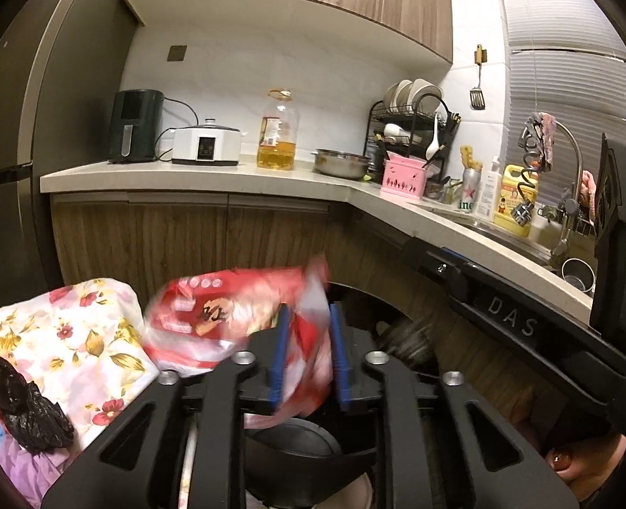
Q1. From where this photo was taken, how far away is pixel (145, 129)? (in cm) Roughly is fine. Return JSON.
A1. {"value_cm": 72}

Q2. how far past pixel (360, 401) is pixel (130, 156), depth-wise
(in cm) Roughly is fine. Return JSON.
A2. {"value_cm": 63}

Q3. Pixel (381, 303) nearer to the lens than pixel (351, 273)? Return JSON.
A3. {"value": true}

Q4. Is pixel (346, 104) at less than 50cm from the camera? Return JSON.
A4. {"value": false}

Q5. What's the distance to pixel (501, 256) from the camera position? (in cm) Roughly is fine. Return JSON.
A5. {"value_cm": 27}

